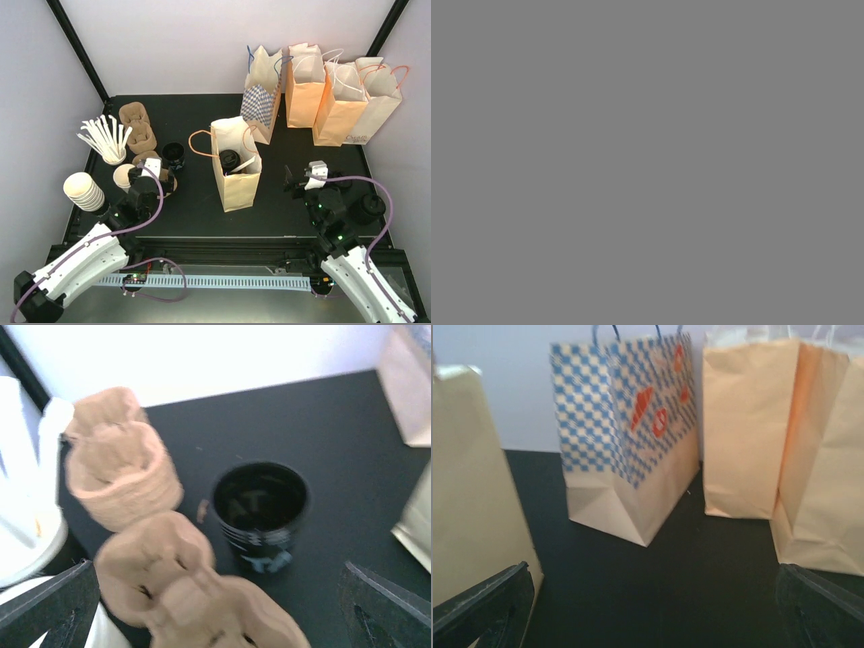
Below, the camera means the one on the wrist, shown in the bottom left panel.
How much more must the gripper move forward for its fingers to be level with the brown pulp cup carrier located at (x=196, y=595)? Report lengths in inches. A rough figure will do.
4 in
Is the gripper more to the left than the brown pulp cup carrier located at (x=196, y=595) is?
Nope
